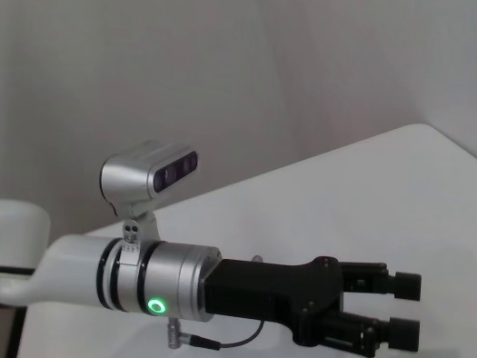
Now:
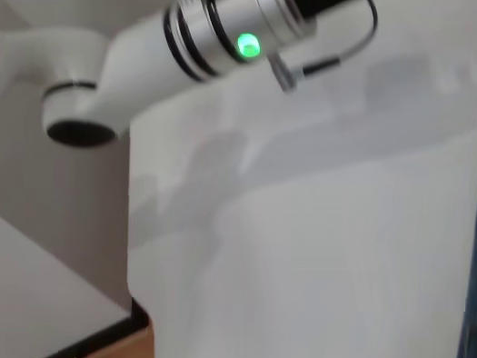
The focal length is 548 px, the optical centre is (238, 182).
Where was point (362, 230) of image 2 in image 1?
out of view
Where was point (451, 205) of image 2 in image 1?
out of view
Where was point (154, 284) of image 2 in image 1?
out of view
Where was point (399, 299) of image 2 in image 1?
out of view
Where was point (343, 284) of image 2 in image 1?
out of view
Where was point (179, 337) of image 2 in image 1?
out of view
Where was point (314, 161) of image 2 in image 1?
out of view
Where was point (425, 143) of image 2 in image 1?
out of view
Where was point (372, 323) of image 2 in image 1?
out of view
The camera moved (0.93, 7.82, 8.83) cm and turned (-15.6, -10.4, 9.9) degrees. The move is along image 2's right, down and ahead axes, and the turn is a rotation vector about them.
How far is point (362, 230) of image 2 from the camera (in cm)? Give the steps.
Same point in image 1: out of view, so can't triangulate
Depth: about 35.4 cm
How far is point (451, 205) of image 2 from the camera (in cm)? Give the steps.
Same point in image 1: out of view, so can't triangulate
Depth: about 33.4 cm
